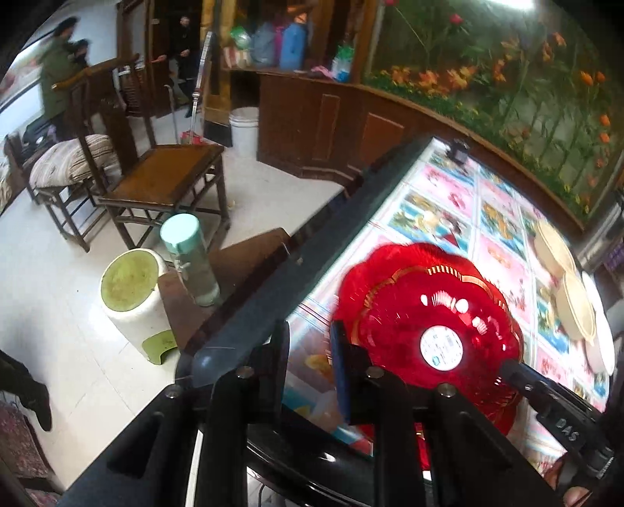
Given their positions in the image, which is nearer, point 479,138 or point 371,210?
point 371,210

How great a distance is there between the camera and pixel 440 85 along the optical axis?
0.87m

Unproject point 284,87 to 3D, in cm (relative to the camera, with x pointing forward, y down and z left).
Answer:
(117.3, -107.8, 15.0)

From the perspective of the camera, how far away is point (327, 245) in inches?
9.99

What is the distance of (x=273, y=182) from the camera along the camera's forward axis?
60.56 inches

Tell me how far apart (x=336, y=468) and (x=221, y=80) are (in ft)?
7.10

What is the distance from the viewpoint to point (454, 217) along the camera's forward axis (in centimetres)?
33.3

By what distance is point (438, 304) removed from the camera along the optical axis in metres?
0.18

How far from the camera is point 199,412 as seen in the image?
0.07 metres

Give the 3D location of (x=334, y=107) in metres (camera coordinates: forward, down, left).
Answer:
(1.214, -0.942, -0.150)

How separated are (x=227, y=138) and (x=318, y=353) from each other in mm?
2038

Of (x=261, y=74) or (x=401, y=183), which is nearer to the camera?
(x=401, y=183)

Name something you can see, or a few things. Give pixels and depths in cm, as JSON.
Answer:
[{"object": "mint bottle", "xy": [187, 257], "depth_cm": 33.7}, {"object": "green-topped stool", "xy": [133, 289], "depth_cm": 56.0}]

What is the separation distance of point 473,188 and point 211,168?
963 mm

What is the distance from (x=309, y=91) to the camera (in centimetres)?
112.4

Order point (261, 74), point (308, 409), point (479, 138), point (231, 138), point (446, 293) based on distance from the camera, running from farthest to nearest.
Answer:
point (231, 138) → point (261, 74) → point (479, 138) → point (446, 293) → point (308, 409)

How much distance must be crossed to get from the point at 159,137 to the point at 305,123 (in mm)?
1797

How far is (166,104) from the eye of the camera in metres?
2.27
